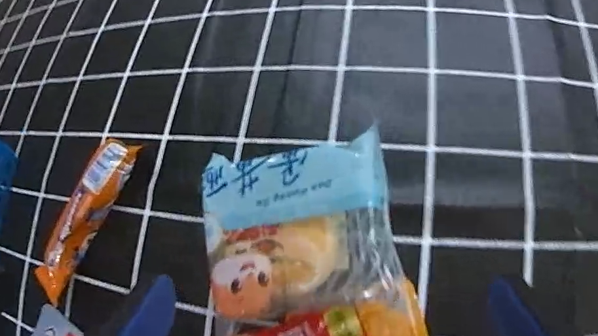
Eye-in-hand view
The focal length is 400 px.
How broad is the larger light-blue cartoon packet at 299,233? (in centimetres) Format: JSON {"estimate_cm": 7.7}
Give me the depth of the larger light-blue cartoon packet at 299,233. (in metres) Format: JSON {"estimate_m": 0.159}
